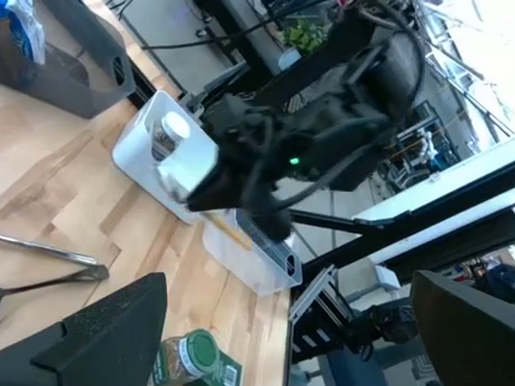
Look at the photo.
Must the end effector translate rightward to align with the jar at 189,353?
Nope.
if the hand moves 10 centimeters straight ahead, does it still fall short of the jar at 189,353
Yep.
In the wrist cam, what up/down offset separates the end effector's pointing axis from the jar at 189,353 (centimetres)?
19.5 down
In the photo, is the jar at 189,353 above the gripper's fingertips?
Nope.
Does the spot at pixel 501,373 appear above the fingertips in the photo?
Nope.
